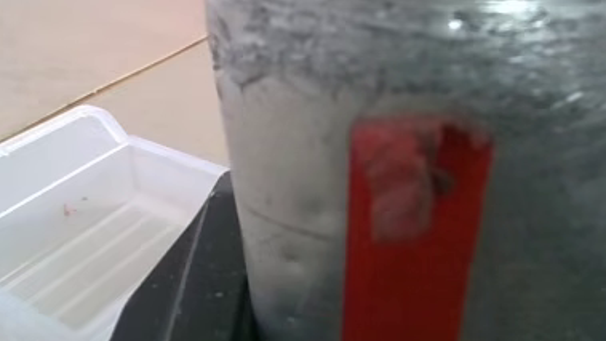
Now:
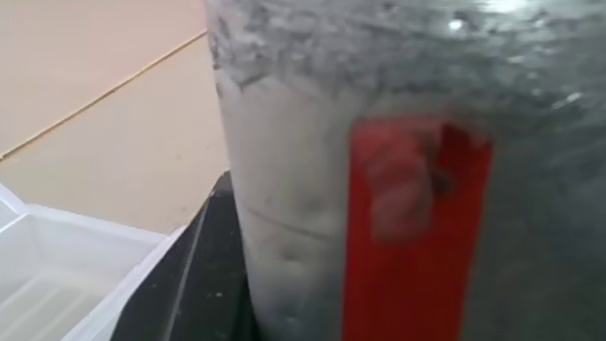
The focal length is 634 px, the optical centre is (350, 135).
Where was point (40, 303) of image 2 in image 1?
[133, 227]
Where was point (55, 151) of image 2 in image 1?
[145, 91]
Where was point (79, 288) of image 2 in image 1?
[168, 219]
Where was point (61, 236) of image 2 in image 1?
[157, 168]
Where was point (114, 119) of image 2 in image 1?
[200, 68]
